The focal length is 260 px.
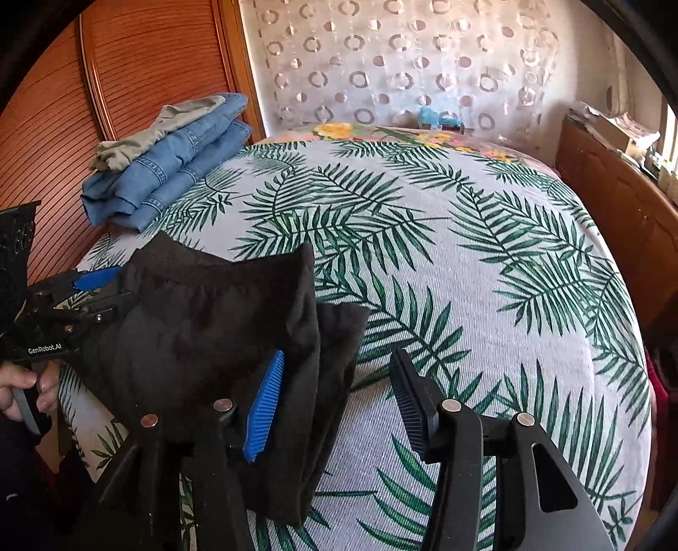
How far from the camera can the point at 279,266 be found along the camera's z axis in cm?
17.4

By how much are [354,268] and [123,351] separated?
18.1cm

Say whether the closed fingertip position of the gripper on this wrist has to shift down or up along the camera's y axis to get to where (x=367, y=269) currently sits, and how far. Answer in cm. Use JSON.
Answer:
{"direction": "up", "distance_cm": 5.2}

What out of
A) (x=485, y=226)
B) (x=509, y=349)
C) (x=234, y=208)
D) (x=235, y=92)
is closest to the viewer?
(x=509, y=349)

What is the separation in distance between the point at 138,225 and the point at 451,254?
360 mm

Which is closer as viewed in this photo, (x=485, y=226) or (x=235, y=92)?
(x=485, y=226)

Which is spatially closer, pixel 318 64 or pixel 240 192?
pixel 240 192

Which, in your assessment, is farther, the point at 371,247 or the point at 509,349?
the point at 371,247

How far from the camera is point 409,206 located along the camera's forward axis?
23.8 centimetres

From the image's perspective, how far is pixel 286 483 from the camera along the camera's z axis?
0.095 metres

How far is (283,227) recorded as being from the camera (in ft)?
0.755

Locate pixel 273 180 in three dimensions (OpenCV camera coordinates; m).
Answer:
(-0.077, -0.136, 0.299)

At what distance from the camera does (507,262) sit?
0.598 ft

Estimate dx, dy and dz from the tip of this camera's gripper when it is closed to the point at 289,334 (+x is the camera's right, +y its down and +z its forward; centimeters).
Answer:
(-2.7, -1.3, 1.6)

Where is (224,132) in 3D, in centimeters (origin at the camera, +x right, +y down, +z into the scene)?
(-18.4, -26.2, 35.2)

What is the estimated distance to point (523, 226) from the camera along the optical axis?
21.1 cm

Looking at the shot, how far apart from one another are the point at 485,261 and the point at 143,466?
0.231 meters

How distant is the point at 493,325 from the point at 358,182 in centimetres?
20.7

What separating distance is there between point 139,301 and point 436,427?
0.210 meters

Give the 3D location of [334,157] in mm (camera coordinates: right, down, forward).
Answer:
(-2, -182, 330)

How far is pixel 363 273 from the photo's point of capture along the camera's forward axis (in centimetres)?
18.6

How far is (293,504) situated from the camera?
8.9 cm

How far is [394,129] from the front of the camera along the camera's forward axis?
117.0 cm

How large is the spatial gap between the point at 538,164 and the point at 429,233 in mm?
1316

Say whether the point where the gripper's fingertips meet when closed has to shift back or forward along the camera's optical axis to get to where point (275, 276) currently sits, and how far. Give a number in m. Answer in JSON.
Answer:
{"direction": "forward", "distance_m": 0.042}

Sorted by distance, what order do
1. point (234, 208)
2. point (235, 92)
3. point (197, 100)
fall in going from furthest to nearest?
point (235, 92) → point (197, 100) → point (234, 208)

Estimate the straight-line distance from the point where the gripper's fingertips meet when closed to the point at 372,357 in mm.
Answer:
25
